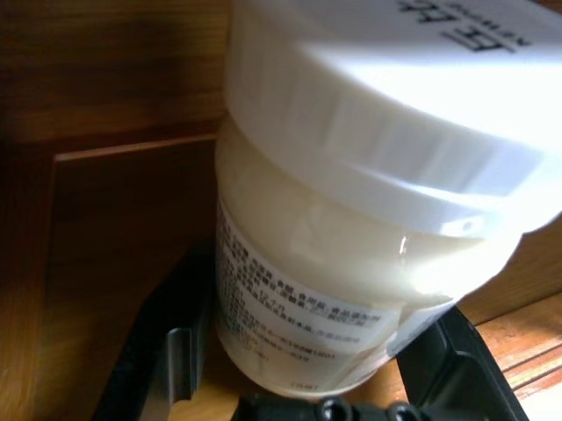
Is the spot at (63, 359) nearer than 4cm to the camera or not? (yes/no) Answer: no
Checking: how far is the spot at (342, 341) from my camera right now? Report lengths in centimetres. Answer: 6.3cm
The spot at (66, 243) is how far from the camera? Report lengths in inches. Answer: 4.4in
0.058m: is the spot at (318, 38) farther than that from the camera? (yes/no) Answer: no
